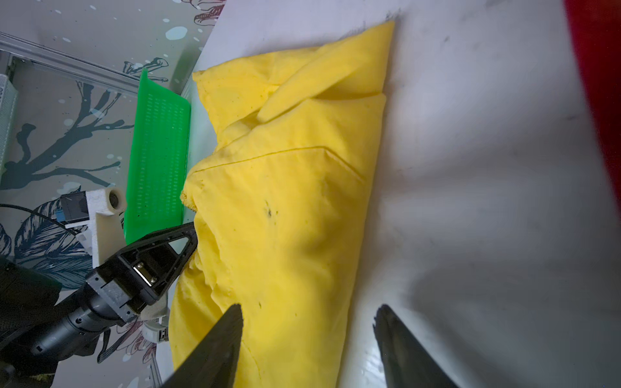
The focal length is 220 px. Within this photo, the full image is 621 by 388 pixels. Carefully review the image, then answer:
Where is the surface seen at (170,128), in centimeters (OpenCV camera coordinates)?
(-30.3, -12.7, 47.4)

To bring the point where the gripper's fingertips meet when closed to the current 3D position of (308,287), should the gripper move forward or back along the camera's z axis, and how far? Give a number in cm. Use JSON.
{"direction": "forward", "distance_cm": 1.9}

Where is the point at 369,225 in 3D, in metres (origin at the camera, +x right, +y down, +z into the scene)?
(0.034, 0.018, 0.122)

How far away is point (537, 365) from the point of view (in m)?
0.071

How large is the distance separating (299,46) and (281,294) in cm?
18.4

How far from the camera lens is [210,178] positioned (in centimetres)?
17.1

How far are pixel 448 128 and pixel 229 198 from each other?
138mm

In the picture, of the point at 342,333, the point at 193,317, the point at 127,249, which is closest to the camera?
the point at 342,333

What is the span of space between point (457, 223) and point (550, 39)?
0.218 ft

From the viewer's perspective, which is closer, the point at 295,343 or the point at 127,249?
the point at 295,343

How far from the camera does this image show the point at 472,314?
0.084 meters

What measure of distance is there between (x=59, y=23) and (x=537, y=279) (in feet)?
2.745

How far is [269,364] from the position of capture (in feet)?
0.454

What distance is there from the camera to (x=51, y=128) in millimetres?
559

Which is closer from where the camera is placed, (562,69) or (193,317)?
(562,69)

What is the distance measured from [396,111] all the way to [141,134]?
496mm

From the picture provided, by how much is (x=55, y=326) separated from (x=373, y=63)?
0.386 metres

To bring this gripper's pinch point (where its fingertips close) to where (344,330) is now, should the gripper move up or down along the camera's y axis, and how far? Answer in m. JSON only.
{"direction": "down", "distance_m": 0.022}

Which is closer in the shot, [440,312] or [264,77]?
[440,312]

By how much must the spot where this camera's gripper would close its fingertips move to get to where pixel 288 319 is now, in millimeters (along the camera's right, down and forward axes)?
(-11, 18, 29)

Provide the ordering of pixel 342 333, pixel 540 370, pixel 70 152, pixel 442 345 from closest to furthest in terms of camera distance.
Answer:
pixel 540 370, pixel 442 345, pixel 342 333, pixel 70 152

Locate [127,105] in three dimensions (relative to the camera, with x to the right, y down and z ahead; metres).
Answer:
(-0.555, -0.242, 0.663)

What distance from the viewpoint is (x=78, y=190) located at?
0.581 m

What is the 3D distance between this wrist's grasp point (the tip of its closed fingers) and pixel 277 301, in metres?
0.041

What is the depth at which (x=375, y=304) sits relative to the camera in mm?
116

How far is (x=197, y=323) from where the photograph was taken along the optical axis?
8.07 inches

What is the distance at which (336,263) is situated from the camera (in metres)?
0.113
